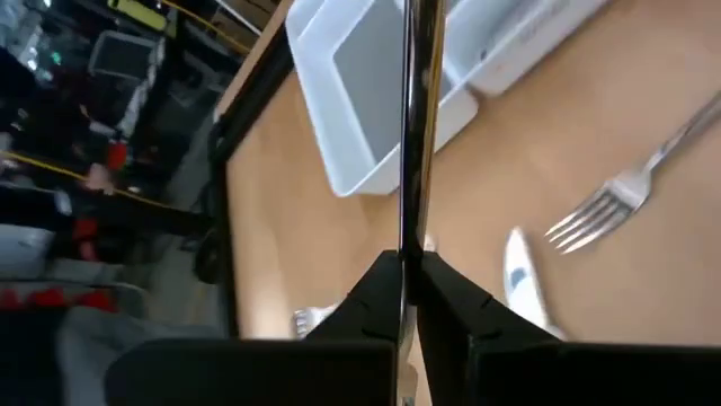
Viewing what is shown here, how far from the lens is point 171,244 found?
11.785 feet

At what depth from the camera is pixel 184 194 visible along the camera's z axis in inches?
138.80

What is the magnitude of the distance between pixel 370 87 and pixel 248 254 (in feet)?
0.88

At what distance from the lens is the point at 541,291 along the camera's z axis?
0.21m

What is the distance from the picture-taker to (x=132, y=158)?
210.9cm

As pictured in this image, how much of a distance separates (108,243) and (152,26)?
9.344ft

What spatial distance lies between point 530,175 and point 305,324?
22.7 cm

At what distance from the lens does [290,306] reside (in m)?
0.39

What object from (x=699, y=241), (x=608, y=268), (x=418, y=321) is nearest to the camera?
(x=418, y=321)

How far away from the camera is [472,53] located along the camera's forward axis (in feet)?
0.87

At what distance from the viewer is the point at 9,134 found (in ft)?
7.09

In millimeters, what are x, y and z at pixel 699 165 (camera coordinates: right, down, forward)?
(157, -19, 169)

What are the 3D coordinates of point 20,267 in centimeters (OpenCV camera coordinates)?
(-303.6, 54.3, 319.7)

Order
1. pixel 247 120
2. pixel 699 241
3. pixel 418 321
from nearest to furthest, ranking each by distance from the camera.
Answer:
pixel 418 321, pixel 699 241, pixel 247 120

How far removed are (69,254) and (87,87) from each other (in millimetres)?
1871

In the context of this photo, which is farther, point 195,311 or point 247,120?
point 195,311

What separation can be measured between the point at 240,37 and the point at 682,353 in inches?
109.46

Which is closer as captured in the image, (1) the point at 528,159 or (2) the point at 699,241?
(2) the point at 699,241

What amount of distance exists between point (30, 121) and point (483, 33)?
2.90 meters

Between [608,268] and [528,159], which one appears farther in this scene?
[528,159]

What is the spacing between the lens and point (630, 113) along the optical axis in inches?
7.66

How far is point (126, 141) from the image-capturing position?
2.09 meters

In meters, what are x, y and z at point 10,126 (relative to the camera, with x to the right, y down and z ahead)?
(-2.106, -0.475, 2.156)
